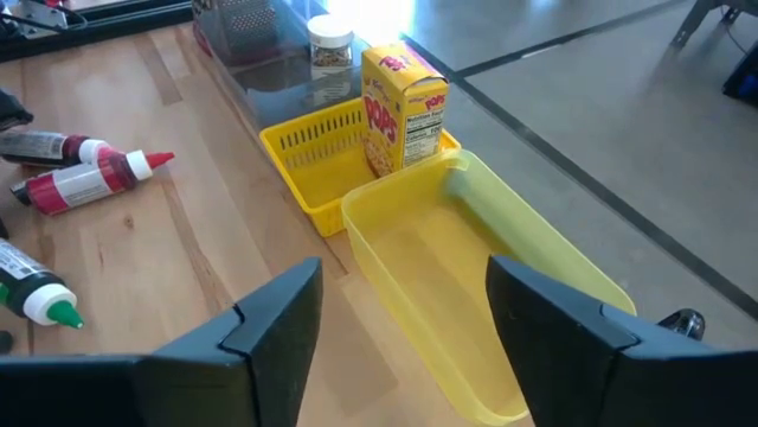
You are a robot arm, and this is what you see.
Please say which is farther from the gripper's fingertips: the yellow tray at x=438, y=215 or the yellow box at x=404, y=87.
The yellow tray

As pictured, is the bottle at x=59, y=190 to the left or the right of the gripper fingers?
Left

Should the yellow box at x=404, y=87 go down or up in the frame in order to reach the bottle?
Down

